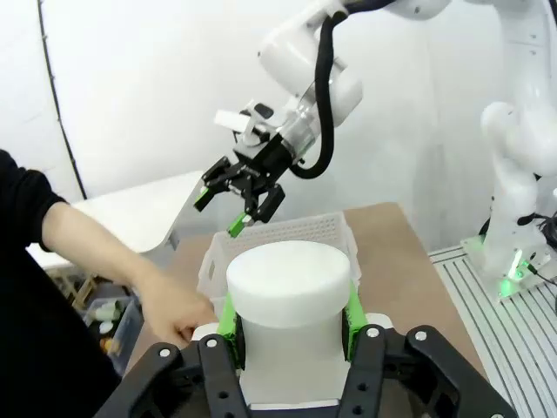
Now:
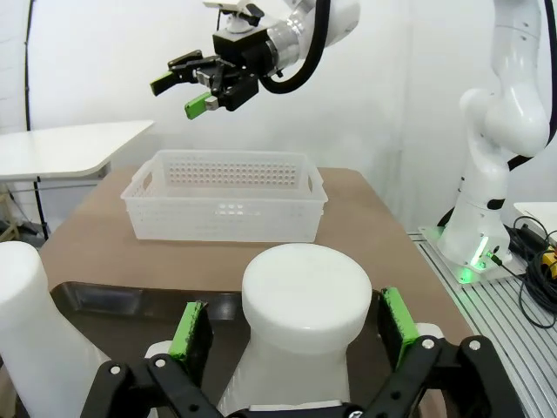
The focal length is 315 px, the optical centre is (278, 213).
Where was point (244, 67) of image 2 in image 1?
[268, 174]
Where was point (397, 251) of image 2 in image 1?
[428, 297]
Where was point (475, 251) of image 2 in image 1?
[511, 264]
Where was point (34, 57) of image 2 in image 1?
[71, 128]
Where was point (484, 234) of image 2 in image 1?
[517, 248]
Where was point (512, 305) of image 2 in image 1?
[547, 310]
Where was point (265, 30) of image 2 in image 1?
[277, 134]
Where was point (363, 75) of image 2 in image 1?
[389, 82]
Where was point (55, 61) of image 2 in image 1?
[93, 128]
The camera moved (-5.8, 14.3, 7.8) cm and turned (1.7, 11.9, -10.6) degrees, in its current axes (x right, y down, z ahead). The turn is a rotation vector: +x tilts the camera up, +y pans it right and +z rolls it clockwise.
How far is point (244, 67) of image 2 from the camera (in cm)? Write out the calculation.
Same point in image 1: (268, 174)
Lens distortion: too large to triangulate
Estimated depth ~ 40.3 cm
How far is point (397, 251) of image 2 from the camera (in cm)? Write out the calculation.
Same point in image 1: (428, 297)
Lens distortion: too large to triangulate
Estimated depth ~ 46.2 cm
